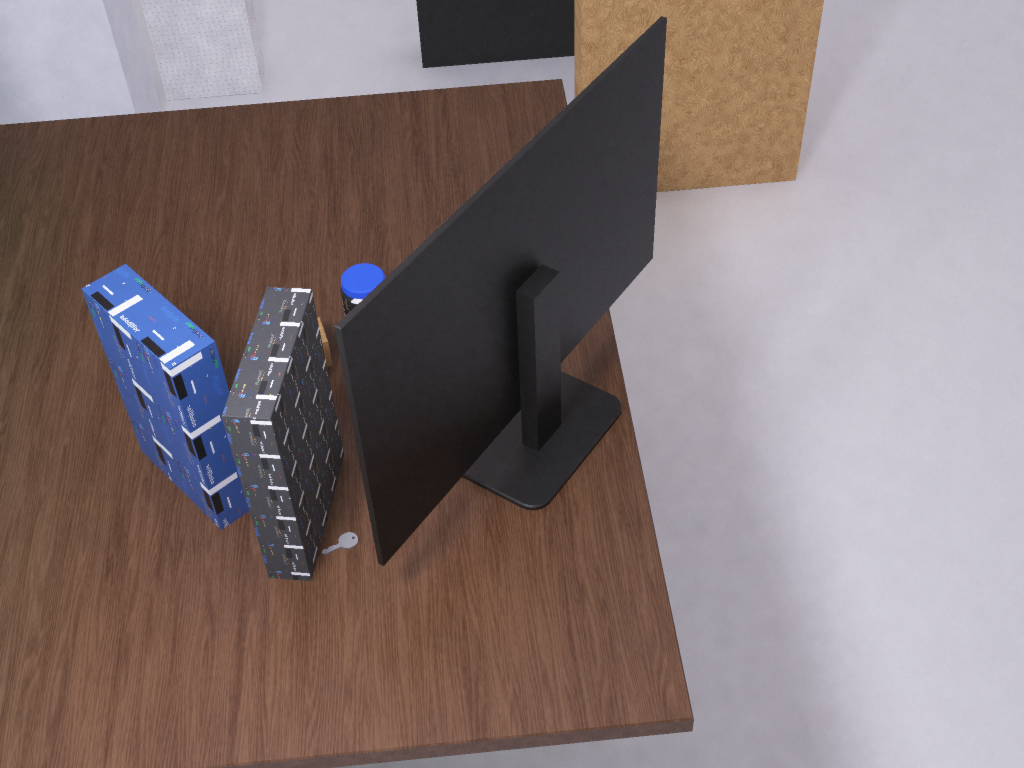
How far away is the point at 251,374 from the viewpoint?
1.419m

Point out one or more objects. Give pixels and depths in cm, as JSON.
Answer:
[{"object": "box", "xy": [169, 389], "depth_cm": 147.8}]

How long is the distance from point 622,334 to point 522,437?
3.834 ft

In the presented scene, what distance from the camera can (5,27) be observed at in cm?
287.0

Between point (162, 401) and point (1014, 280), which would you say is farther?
point (1014, 280)

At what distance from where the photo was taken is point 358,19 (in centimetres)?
372.3

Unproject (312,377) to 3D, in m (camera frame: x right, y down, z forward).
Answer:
(-0.232, -0.008, 1.537)

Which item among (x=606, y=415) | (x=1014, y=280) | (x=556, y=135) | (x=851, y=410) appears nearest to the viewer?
(x=556, y=135)

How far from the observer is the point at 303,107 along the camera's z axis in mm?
2255

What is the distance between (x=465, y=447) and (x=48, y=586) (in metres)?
0.534

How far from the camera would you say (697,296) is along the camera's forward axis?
9.554ft

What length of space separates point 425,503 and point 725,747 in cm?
90.8

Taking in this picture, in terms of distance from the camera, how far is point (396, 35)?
3.661 m

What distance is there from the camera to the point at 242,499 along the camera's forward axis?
1.645 m

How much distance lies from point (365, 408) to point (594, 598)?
40.6 centimetres

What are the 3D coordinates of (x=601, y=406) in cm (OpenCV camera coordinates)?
(11.9, 3.0, 175.5)

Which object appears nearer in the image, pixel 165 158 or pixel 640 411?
pixel 165 158

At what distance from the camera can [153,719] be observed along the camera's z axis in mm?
1473
